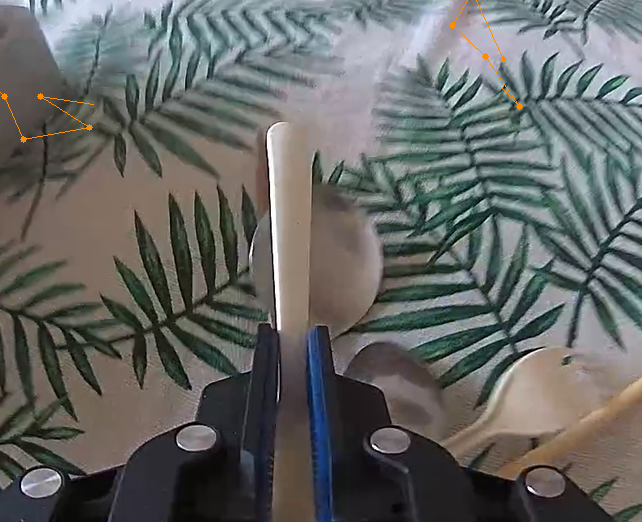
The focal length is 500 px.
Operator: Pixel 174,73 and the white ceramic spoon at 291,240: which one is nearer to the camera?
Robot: the white ceramic spoon at 291,240
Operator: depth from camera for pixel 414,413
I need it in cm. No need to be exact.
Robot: about 14 centimetres
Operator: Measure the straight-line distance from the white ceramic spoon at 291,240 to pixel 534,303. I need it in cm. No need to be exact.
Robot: about 9 centimetres
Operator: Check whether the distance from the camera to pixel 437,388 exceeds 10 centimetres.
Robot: yep
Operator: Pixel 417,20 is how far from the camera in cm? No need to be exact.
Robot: about 25 centimetres
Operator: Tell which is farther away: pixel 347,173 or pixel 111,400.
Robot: pixel 347,173
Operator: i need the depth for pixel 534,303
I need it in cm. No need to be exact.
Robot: about 16 centimetres
